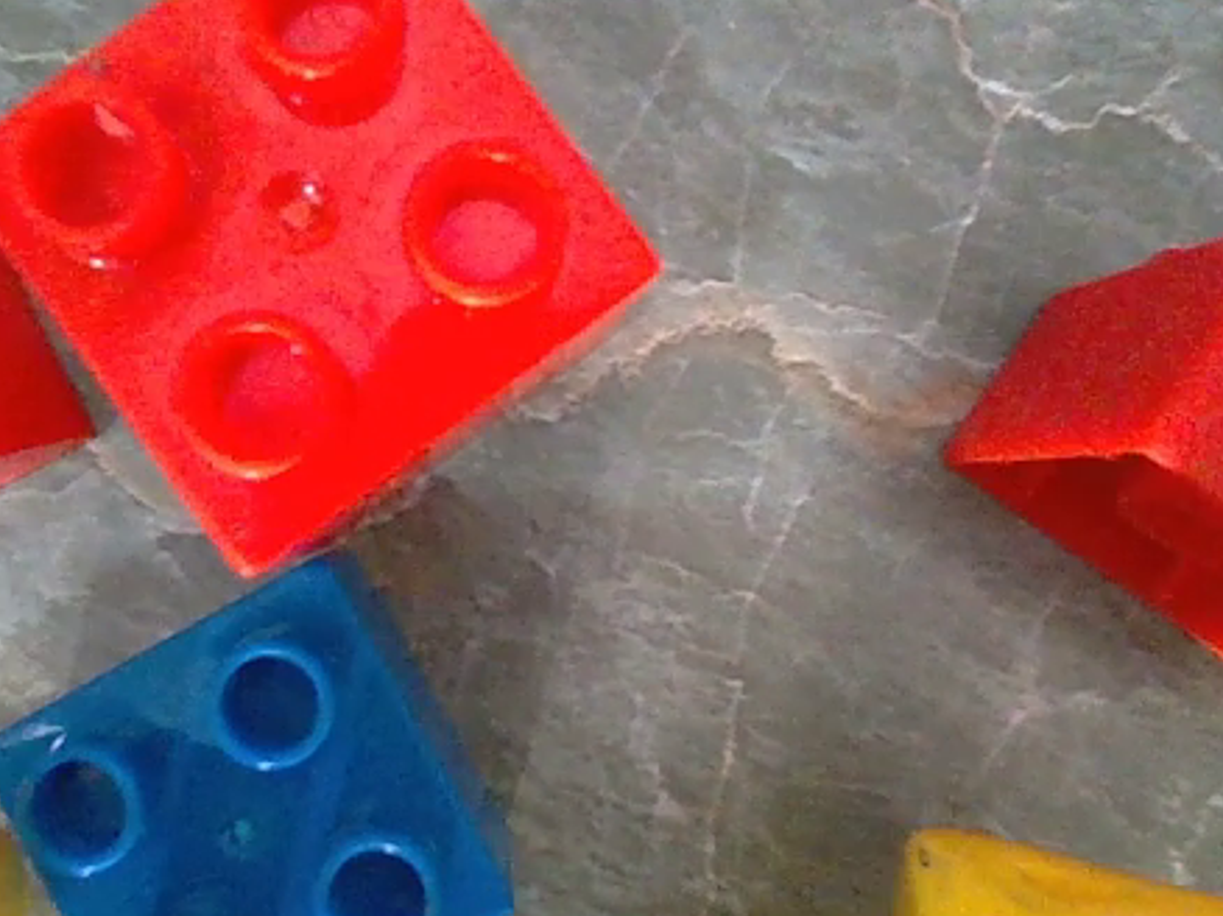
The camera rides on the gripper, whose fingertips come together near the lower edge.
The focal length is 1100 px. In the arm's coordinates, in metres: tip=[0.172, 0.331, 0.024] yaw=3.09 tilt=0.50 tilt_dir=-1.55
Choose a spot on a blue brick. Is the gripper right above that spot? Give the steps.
Blue brick: pixel (252, 816)
Spot straight below the gripper: (462, 884)
Offset right in the image ≈ -0.016 m
Offset up in the image ≈ 0.008 m
Image right, in the arm's axes = (cos(yaw), sin(yaw)) = (cos(3.09), sin(3.09)) = (-0.999, 0.052)
Image up, in the arm's axes = (-sin(yaw), cos(yaw)) = (-0.052, -0.999)
Move = offset right * image right + offset up * image up = -0.016 * (-0.999, 0.052) + 0.008 * (-0.052, -0.999) = (0.016, -0.009) m
New position = tip + move = (0.172, 0.331) + (0.016, -0.009) = (0.188, 0.322) m
Length of the move = sqrt(0.016^2 + (-0.009)^2) = 0.018 m
Lined up (within 0.02 m)? 0.018 < 0.02, so yes
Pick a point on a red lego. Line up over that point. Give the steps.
Red lego: pixel (300, 210)
Spot straight below the gripper: (462, 884)
Offset right in the image ≈ -0.009 m
Offset up in the image ≈ 0.050 m
Image right, in the arm's axes = (cos(yaw), sin(yaw)) = (cos(3.09), sin(3.09)) = (-0.999, 0.052)
Image up, in the arm's axes = (-sin(yaw), cos(yaw)) = (-0.052, -0.999)
Move = offset right * image right + offset up * image up = -0.009 * (-0.999, 0.052) + 0.050 * (-0.052, -0.999) = (0.006, -0.050) m
New position = tip + move = (0.172, 0.331) + (0.006, -0.050) = (0.178, 0.281) m
Length of the move = sqrt(0.006^2 + (-0.050)^2) = 0.050 m
Lined up already (within 0.02 m)? 0.050 >= 0.02, so no
